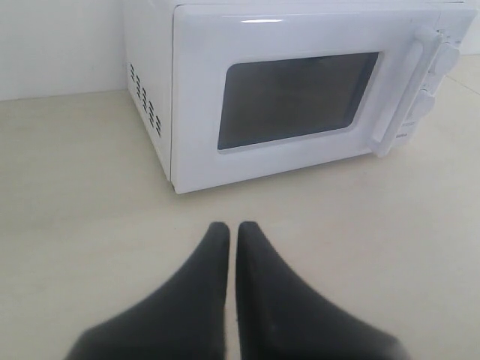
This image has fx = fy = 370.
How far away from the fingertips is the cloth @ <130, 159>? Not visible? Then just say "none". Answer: none
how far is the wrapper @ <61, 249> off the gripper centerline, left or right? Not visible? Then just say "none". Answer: none
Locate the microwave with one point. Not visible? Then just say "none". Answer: <202, 112>
